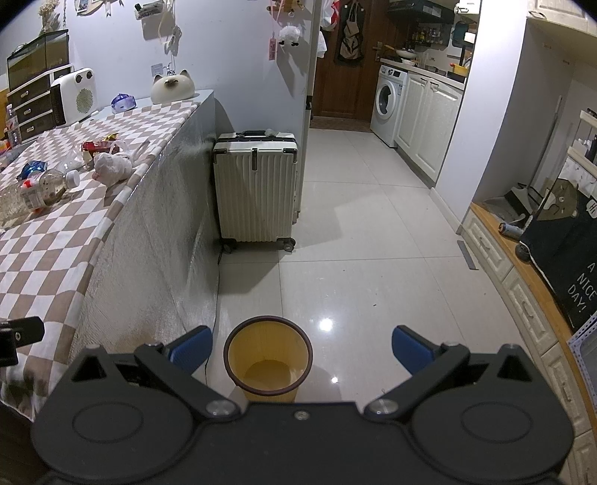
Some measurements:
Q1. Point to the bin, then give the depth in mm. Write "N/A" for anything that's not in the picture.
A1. (268,359), 940 mm

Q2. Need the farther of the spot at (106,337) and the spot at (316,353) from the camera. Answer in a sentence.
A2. The spot at (316,353) is more distant.

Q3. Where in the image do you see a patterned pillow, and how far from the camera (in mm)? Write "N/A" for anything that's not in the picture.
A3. N/A

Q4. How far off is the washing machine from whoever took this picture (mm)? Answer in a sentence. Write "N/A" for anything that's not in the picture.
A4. The washing machine sits about 2419 mm away.

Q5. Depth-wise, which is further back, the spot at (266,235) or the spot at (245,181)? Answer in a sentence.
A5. The spot at (266,235) is further away.

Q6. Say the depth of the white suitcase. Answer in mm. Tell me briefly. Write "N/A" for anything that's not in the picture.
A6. Close to 1141 mm.

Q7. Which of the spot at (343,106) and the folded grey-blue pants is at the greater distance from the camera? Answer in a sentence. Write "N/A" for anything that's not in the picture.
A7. N/A

